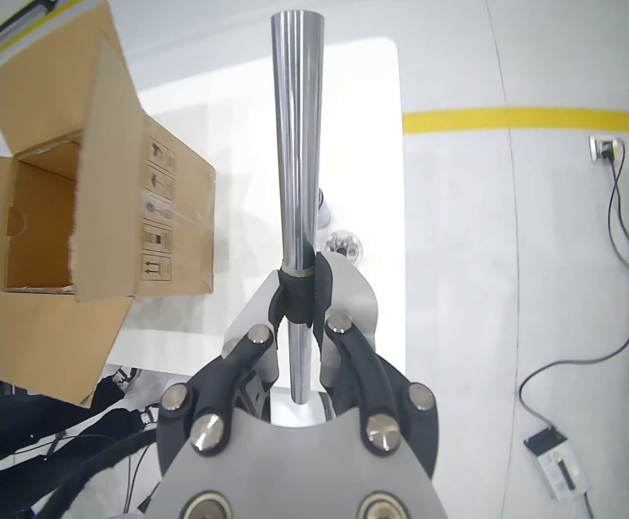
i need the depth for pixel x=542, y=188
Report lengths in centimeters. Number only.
81
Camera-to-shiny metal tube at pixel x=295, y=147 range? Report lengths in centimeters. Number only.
9
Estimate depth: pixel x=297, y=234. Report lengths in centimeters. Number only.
11
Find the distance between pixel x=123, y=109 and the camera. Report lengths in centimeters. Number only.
22
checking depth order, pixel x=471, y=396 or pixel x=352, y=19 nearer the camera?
pixel x=471, y=396
